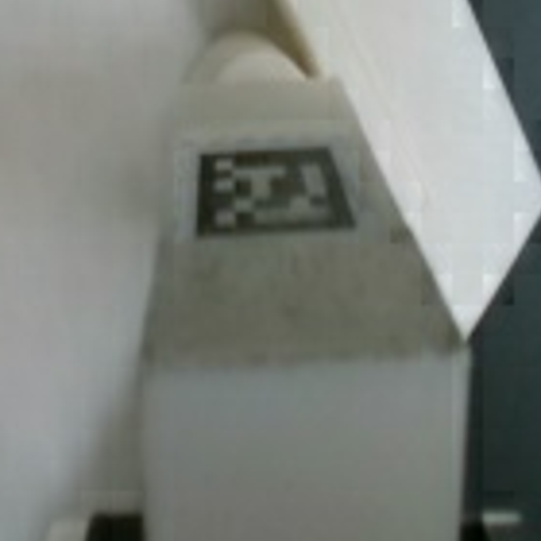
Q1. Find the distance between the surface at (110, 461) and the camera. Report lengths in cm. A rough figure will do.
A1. ~16cm

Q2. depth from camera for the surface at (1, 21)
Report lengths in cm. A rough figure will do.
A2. ~13cm

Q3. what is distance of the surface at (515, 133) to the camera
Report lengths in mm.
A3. ~130mm

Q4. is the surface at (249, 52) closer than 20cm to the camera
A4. yes

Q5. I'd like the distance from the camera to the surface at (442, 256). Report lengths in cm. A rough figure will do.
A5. ~13cm

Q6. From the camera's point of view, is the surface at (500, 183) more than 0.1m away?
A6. yes

